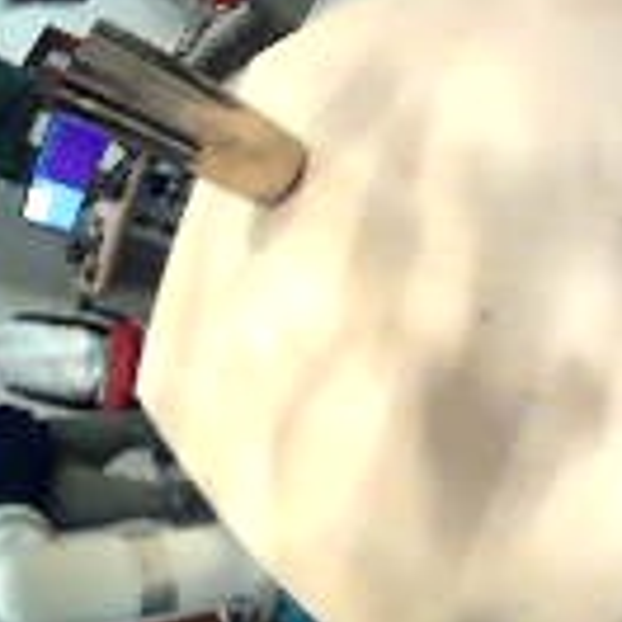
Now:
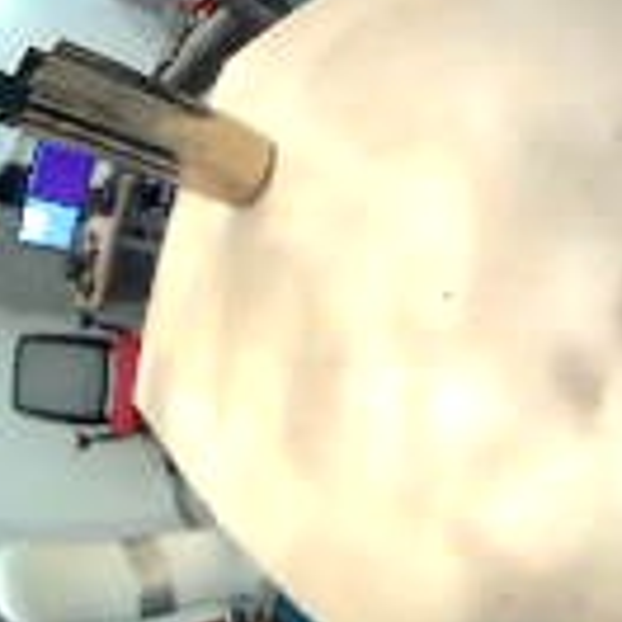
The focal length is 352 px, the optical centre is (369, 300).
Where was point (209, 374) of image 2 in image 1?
[218, 369]
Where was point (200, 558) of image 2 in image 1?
[201, 557]
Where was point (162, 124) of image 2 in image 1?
[192, 121]
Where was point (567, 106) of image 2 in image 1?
[589, 139]
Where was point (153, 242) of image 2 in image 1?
[160, 232]
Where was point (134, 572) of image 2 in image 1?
[135, 569]
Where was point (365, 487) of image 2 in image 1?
[373, 487]
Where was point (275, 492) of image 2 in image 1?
[281, 488]
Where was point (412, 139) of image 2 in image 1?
[438, 156]
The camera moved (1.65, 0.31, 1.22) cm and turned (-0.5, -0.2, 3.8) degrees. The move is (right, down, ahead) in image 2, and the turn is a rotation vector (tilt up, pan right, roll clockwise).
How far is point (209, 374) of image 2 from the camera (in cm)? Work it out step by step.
Match in image 1: (218, 369)
Lens distortion: too large to triangulate
Depth ≈ 42.1 cm
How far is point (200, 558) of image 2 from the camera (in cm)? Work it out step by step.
Match in image 1: (201, 557)
Lens distortion: too large to triangulate
Depth ≈ 32.0 cm
